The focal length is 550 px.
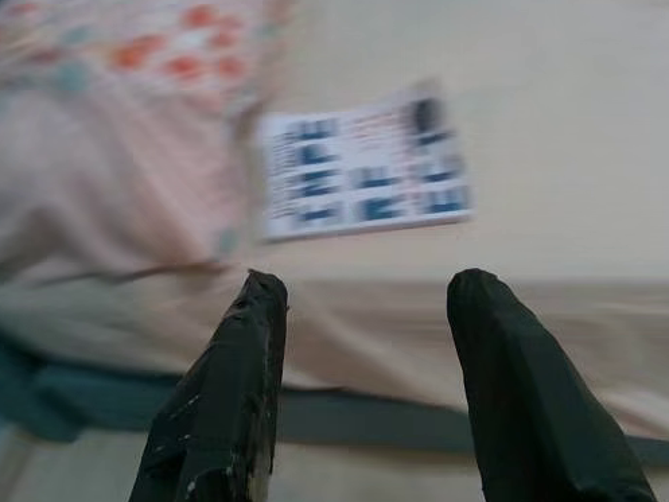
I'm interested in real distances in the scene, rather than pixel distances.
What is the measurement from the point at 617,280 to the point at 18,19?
60.3 centimetres

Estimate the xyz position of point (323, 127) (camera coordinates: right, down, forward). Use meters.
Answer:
(-0.011, -0.126, 0.553)

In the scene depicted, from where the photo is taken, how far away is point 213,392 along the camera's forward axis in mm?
70

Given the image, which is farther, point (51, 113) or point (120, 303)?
point (120, 303)

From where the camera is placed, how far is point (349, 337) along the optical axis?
51.5 cm

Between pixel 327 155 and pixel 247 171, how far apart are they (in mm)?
81

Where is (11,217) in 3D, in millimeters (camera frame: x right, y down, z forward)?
(-293, -31, 482)

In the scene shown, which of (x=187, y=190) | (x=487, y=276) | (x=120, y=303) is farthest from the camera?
(x=120, y=303)

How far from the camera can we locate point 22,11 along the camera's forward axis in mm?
527

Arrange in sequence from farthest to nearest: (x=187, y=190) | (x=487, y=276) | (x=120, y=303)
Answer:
(x=120, y=303)
(x=187, y=190)
(x=487, y=276)

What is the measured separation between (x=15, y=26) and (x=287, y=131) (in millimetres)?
286

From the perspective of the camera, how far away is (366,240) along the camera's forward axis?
49.1 cm

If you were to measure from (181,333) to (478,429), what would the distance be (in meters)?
0.486

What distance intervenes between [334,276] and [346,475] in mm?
474

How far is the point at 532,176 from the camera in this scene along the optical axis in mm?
520

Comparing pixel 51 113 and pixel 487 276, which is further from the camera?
pixel 51 113

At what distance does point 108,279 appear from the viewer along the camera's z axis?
0.517 m

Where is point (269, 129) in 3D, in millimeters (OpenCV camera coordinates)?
(-65, -123, 549)

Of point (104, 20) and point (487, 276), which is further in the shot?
point (104, 20)

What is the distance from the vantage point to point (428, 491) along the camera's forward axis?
0.816 meters

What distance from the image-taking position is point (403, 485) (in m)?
0.823

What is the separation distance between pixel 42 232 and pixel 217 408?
49.8 centimetres

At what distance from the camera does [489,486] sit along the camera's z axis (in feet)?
0.265
